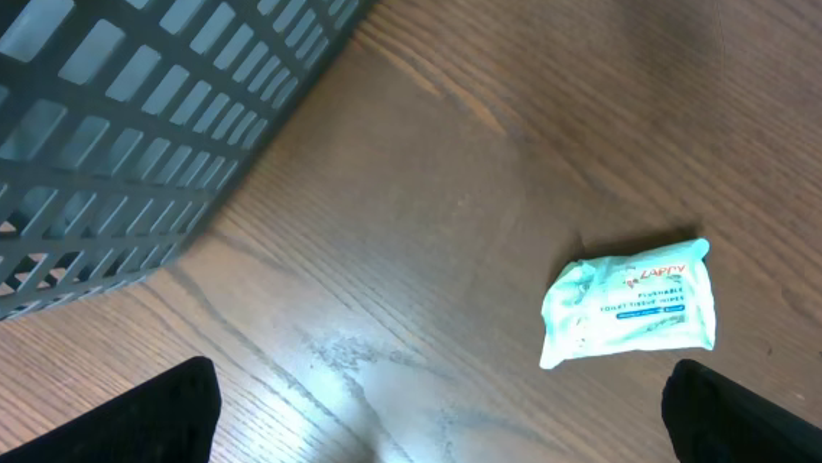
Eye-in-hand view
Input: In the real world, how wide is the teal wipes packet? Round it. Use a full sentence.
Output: Side to side, the width of the teal wipes packet is about 0.07 meters.
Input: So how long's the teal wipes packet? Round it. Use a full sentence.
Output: Along its longest axis, the teal wipes packet measures 0.12 meters.
